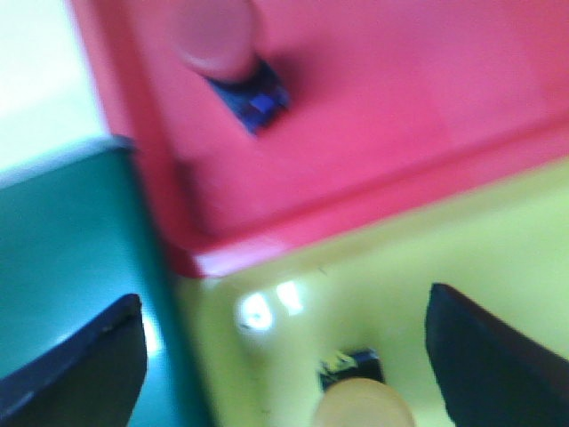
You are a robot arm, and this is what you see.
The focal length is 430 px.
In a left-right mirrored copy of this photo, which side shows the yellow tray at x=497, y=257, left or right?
Left.
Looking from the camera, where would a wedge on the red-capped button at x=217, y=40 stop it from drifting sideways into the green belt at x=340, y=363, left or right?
Right.
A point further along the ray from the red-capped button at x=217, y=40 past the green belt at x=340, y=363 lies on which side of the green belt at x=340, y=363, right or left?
Right.
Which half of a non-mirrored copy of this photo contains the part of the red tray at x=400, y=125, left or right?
Right.
